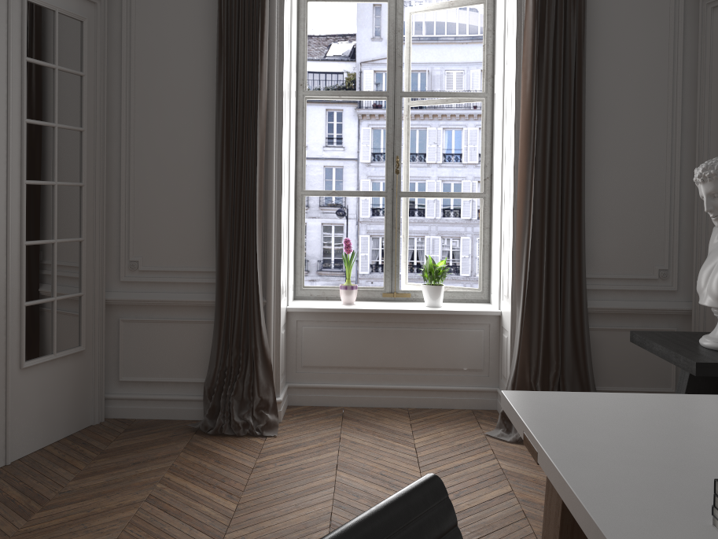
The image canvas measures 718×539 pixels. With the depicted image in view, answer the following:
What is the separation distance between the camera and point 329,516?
323cm

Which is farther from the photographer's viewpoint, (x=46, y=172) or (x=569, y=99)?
(x=569, y=99)

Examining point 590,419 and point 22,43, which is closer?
point 590,419

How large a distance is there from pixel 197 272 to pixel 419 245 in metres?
3.93

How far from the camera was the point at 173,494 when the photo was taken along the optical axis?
3.43m

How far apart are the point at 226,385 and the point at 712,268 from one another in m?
2.83

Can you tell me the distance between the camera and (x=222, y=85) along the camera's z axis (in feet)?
14.1

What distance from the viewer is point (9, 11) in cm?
352

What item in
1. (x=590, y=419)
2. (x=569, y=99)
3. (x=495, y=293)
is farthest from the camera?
(x=495, y=293)

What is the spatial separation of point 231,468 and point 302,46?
296 centimetres

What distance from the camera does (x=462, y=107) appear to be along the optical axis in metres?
7.83

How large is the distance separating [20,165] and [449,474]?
2.82 metres

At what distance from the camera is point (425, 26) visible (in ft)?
25.5

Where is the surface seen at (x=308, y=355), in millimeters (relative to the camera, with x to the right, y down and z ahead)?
(-352, 594, 4901)

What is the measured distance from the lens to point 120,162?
4.43 m

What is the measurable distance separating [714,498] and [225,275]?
3.32 metres

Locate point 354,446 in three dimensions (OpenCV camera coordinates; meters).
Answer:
(-0.03, 1.02, 4.13)

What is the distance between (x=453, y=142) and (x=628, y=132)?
3.59 m

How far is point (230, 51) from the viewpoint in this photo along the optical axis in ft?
14.1

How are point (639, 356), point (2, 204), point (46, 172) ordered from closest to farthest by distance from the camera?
1. point (2, 204)
2. point (46, 172)
3. point (639, 356)

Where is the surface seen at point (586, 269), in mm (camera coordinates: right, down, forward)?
(1452, -3, 4473)

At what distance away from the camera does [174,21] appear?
435cm

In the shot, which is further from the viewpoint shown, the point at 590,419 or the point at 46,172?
the point at 46,172
